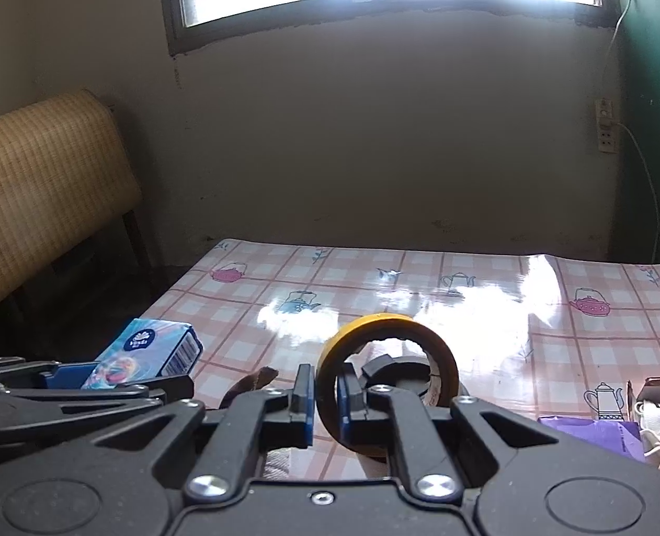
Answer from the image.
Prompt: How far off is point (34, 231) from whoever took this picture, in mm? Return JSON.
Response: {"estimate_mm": 784}

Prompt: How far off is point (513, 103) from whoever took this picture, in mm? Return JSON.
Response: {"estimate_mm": 933}

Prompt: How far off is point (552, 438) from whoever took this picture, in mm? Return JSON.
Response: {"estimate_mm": 65}

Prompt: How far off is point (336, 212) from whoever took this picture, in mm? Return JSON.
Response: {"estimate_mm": 1211}

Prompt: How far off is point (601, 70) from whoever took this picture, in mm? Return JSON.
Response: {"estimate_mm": 805}

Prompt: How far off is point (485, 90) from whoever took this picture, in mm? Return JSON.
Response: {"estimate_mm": 940}

